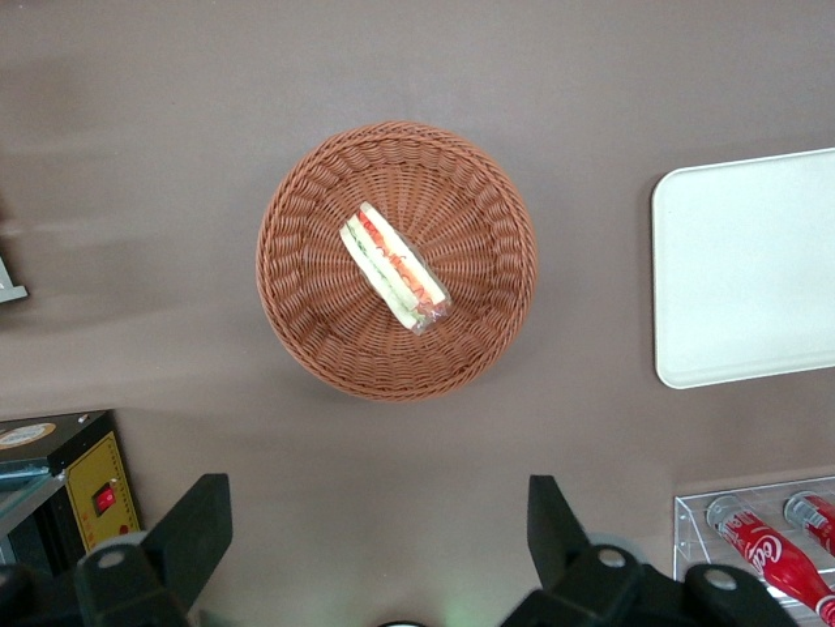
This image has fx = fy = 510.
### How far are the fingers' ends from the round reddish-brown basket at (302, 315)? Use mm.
420 millimetres

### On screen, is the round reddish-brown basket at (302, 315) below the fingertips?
no

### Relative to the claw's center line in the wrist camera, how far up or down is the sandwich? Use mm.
up by 49 millimetres

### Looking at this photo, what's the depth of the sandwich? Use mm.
488 millimetres

